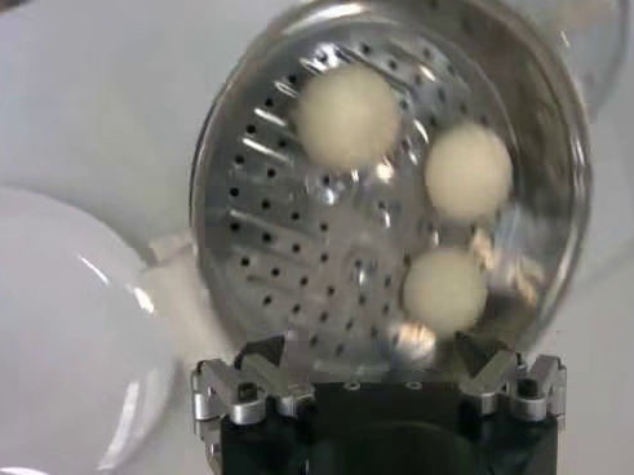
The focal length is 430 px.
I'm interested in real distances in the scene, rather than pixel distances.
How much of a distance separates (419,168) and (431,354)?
159mm

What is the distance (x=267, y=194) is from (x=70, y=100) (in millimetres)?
229

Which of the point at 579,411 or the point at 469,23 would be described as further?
the point at 579,411

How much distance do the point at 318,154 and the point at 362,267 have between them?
10.4 cm

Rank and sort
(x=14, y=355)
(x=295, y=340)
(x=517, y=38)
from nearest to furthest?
(x=517, y=38) → (x=295, y=340) → (x=14, y=355)

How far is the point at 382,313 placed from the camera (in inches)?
14.31

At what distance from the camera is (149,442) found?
1.562 feet

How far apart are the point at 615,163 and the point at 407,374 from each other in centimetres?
50.1

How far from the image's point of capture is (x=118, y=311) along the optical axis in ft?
1.43

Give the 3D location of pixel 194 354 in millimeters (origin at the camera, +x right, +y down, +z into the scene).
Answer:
(-77, 75, 277)

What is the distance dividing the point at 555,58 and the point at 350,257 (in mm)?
210

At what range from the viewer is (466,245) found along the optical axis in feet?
1.22

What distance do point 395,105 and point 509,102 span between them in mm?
119

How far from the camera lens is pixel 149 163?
1.424 ft

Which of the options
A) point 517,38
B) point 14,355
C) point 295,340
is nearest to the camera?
point 517,38

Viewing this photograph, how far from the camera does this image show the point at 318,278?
1.124ft

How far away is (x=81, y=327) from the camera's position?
0.43 metres

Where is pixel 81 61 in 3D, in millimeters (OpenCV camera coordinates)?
(-213, -160, 407)

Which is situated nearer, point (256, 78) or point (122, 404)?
point (256, 78)

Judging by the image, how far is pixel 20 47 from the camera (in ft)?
1.29

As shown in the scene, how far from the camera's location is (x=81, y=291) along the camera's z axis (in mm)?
425

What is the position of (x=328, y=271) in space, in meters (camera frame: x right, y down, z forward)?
(0.010, 0.028, 0.344)

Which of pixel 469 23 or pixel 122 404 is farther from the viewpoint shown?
pixel 122 404
